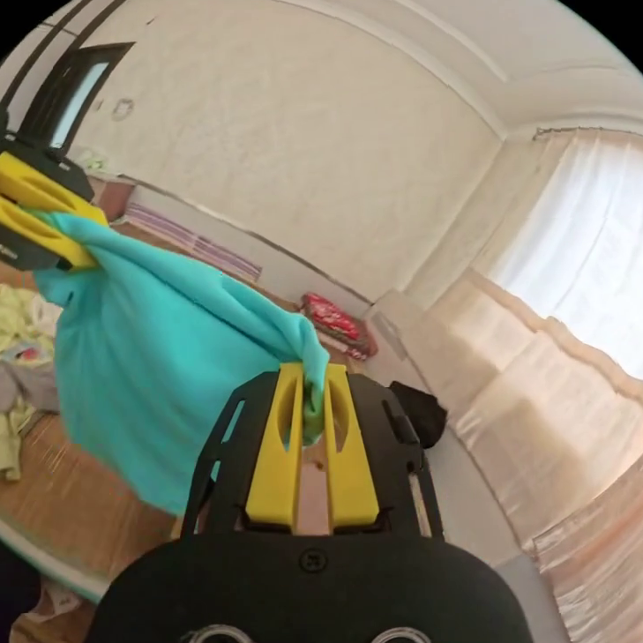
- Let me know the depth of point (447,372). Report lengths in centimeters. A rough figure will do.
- 122 centimeters
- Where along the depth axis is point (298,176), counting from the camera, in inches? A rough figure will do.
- 74 inches
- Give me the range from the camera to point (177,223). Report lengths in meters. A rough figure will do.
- 1.86 meters
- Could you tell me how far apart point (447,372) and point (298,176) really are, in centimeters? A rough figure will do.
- 181 centimeters
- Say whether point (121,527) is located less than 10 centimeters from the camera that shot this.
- No
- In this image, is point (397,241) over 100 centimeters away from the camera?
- Yes
